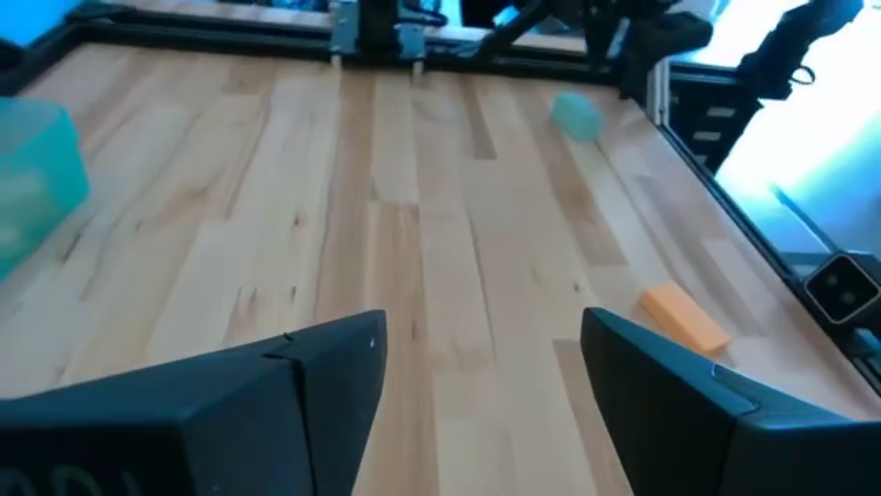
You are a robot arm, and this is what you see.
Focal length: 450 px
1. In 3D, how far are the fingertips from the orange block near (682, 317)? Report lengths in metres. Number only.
0.279
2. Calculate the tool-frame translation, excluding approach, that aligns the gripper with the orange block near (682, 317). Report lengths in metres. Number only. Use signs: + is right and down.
0.166, 0.103
